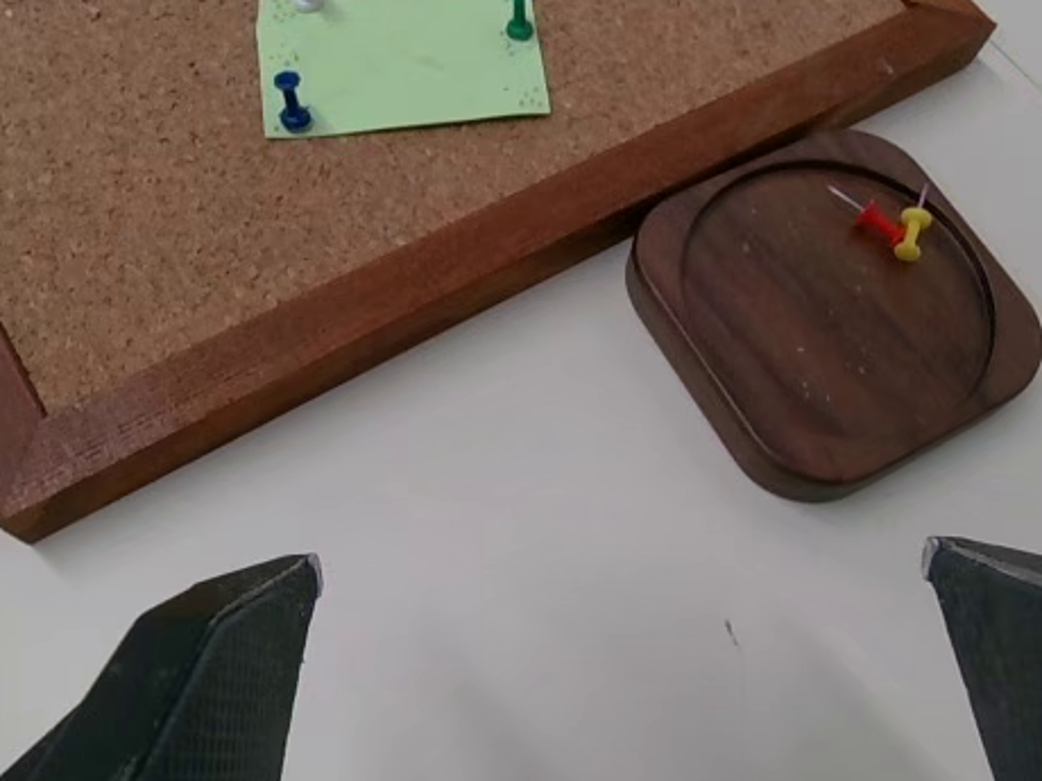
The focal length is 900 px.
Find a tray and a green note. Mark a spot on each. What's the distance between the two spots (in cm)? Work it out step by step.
Tray: at (839, 349), depth ≈ 21.7 cm
Green note: at (406, 57), depth ≈ 23.6 cm
Offset in the image plane ≈ 13.5 cm
Depth offset = 23.6 − 21.7 = 1.9 cm
Distance = √(offset in the image plane² + depth offset²) = √(13.5² + 1.9²) = 13.6 cm
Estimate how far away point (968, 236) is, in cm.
23.0
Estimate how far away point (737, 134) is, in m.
0.235
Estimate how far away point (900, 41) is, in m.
0.252
